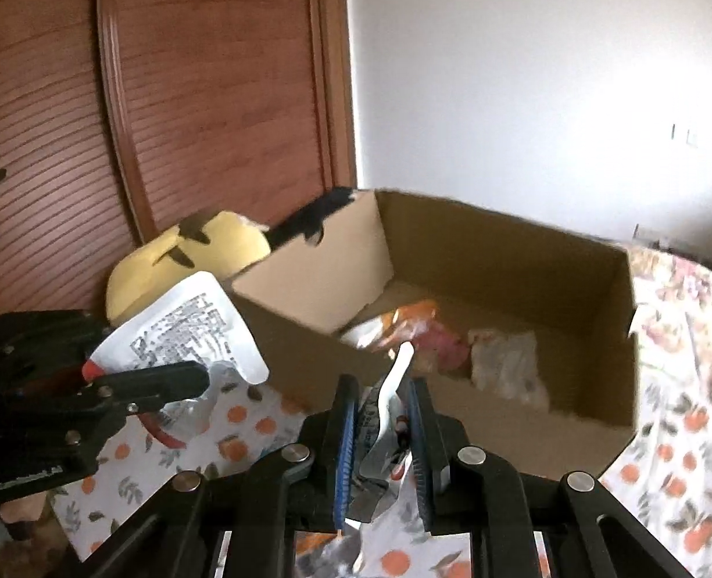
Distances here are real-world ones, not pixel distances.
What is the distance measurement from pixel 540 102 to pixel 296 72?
4.180ft

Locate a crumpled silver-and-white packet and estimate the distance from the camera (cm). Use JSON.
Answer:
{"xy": [385, 425], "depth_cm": 9.7}

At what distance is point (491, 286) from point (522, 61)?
168.1 centimetres

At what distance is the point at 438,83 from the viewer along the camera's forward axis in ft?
5.699

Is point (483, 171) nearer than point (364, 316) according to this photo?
No

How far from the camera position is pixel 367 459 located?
98 mm

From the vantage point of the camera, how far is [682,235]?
1.323 m

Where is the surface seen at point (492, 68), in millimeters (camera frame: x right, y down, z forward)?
(695, -1164, 1520)

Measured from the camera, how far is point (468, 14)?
4.617ft

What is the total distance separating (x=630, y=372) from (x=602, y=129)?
1802 mm

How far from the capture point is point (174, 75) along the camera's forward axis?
2.126ft

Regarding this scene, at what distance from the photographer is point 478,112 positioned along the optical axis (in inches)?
67.25

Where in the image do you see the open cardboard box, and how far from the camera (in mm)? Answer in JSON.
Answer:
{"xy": [507, 268], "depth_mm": 377}

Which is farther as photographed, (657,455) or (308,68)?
(308,68)

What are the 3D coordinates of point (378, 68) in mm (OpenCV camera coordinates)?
(116, -1337, 1868)

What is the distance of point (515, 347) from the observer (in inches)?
13.35

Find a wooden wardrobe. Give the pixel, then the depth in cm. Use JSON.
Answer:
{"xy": [187, 82], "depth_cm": 68.7}

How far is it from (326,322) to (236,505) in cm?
31.8

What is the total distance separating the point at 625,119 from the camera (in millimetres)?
1249

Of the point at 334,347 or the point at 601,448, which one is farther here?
the point at 334,347
